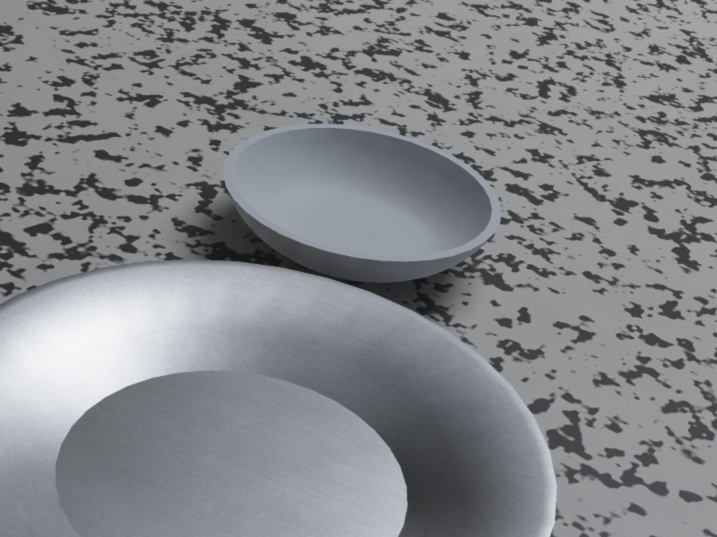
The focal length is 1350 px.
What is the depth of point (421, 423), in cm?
33.6
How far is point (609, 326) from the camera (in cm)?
40.8
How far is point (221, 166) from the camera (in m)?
0.455
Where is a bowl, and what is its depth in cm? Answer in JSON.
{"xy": [360, 201], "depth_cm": 44.1}
